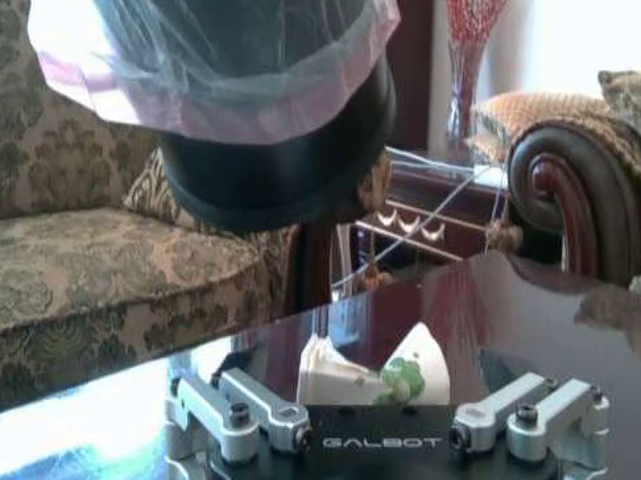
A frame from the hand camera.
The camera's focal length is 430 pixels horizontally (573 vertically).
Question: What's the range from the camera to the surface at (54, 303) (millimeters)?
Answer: 651

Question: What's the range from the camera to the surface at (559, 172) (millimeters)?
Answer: 996

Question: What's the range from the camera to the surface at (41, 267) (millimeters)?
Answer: 725

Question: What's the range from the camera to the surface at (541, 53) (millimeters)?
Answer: 1865

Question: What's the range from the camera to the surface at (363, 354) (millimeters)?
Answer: 391

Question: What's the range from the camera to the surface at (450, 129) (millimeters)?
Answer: 2066

